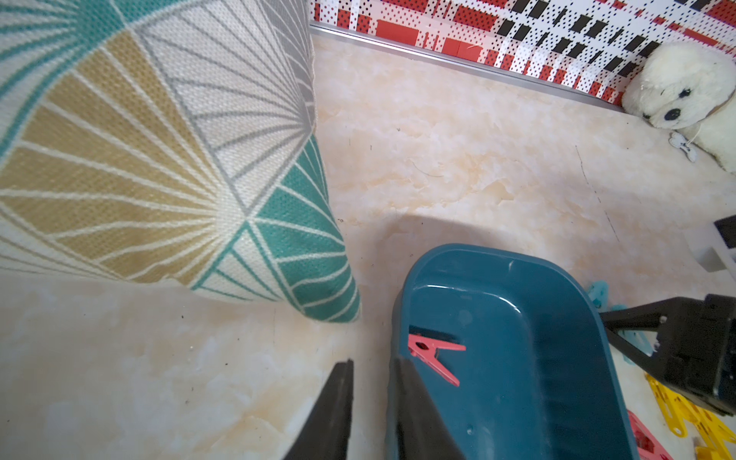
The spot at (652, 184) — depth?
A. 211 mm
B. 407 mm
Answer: B
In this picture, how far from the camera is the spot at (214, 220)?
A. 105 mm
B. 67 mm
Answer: A
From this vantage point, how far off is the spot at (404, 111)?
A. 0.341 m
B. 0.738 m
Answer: A
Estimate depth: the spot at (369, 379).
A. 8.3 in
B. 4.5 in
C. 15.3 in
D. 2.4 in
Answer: A
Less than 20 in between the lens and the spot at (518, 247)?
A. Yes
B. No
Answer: A
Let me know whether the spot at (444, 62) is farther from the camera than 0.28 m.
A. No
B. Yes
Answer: B
